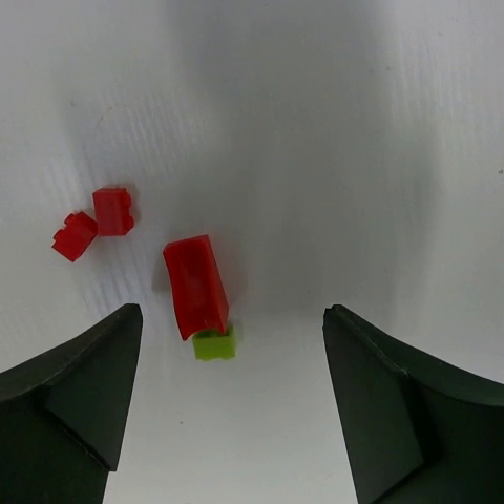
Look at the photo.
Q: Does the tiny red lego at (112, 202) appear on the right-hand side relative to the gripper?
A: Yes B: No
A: B: No
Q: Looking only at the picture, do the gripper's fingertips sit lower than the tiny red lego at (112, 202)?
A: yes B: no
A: A: yes
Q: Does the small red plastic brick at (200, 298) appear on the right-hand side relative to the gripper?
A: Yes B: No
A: B: No
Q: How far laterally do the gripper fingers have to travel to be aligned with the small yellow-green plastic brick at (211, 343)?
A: 0.8cm left
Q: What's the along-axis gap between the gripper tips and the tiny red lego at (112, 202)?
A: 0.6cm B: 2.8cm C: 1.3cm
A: B: 2.8cm
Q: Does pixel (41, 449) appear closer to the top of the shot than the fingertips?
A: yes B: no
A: B: no
